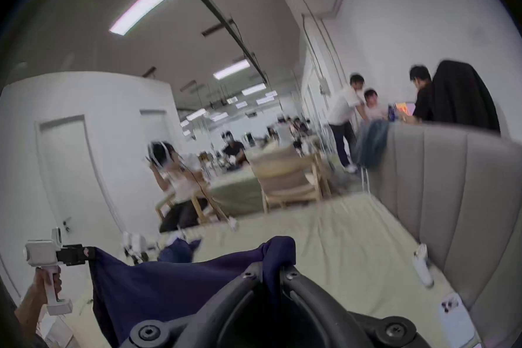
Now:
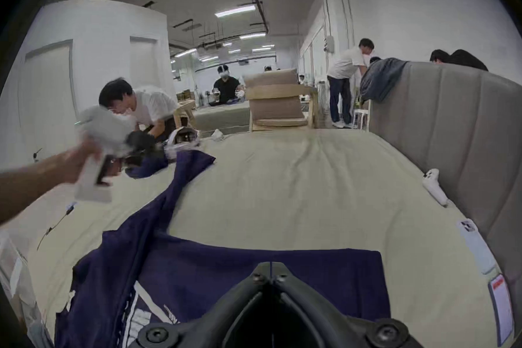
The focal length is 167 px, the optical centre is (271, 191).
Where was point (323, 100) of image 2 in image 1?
[332, 143]
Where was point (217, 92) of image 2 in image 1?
[229, 159]
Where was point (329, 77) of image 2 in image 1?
[330, 124]
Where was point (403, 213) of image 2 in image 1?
[380, 305]
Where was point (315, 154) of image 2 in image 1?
[314, 245]
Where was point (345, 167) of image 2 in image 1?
[337, 260]
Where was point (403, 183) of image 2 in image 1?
[390, 267]
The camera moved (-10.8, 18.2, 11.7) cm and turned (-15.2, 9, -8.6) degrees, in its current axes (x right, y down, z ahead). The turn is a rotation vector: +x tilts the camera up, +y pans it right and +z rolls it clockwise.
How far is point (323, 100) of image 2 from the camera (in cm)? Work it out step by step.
In image 1: (332, 143)
Lens distortion: too large to triangulate
Estimated depth ≈ 400.4 cm
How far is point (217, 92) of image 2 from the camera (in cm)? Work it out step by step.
In image 1: (229, 159)
Lens distortion: too large to triangulate
Estimated depth ≈ 278.8 cm
